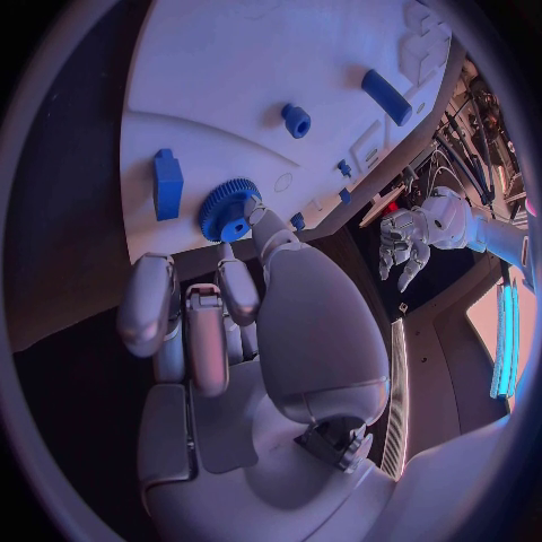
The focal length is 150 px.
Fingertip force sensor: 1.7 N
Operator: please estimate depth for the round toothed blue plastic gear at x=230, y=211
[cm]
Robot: Around 11.8 cm
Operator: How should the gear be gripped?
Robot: Hold it gently but firmly by opposite sides so it doesn't slip or get damaged.
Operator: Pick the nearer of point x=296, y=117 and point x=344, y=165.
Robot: Point x=296, y=117
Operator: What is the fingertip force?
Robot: 1.7 N
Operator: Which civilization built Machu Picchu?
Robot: The Inca
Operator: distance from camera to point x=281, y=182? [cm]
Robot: Around 15.3 cm
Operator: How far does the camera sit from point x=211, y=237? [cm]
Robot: Around 13.3 cm
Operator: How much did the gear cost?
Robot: I can't tell its price from the photo.
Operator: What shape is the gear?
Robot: Round with a toothed edge
